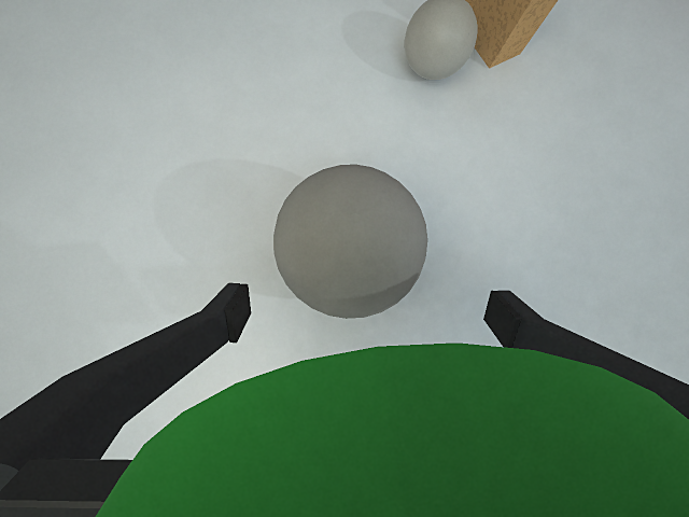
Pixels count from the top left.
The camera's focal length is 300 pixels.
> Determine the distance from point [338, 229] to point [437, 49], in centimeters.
12.9
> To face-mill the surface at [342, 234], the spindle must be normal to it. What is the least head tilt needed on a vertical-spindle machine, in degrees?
10
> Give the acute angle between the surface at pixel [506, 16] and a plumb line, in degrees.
0
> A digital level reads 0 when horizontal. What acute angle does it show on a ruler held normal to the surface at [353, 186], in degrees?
67
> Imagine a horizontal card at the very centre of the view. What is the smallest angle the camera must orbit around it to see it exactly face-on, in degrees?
11
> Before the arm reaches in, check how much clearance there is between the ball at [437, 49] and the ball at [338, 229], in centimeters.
8.2
